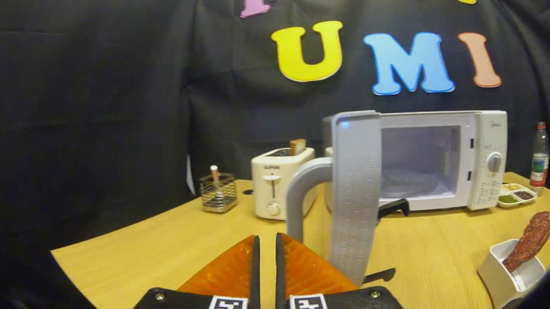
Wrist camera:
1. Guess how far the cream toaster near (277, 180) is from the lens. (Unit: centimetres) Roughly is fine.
47 centimetres.
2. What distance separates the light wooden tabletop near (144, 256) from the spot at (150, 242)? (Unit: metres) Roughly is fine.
0.06 metres.
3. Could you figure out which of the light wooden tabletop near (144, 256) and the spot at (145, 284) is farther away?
The light wooden tabletop near (144, 256).
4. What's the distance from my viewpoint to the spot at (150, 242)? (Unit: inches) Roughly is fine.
16 inches.
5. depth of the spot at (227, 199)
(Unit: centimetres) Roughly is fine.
60 centimetres.
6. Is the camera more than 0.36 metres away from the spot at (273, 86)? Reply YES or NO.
YES.
